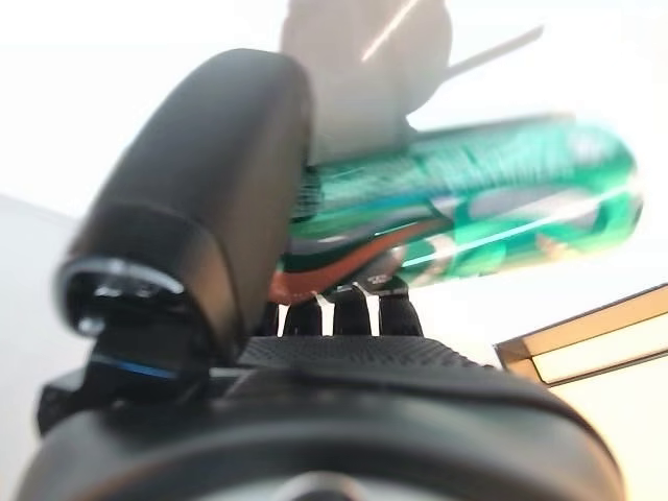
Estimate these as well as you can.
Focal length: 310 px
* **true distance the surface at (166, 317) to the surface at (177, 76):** 113mm
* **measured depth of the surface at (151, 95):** 128mm
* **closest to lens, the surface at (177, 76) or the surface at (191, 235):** the surface at (191, 235)
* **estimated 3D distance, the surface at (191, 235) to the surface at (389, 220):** 72mm
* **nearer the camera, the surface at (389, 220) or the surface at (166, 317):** the surface at (166, 317)
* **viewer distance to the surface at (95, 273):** 44mm
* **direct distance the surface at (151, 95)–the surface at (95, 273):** 112mm
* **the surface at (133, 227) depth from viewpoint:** 44mm
